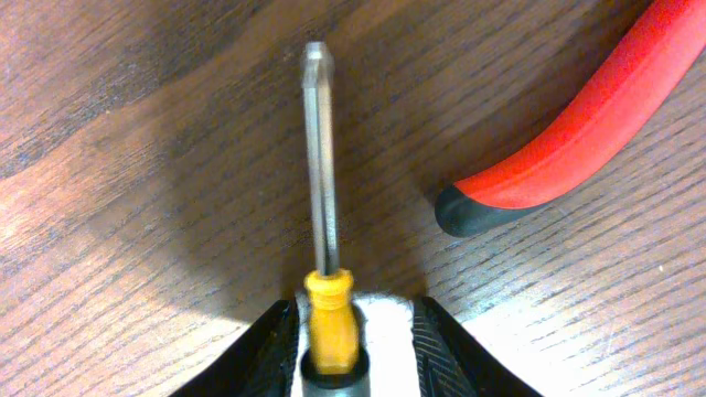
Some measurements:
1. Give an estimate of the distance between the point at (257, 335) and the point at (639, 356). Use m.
It comes to 0.104 metres.
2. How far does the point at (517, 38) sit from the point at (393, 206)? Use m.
It's about 0.045 metres.
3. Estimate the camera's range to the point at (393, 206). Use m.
It's about 0.086 metres away.
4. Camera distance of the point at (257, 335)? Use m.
Approximately 0.071 metres.
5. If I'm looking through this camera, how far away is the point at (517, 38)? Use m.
It's about 0.074 metres away.
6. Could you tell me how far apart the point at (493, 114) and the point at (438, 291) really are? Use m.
Straight line: 0.046 metres.
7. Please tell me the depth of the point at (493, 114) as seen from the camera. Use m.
0.079 metres, roughly.
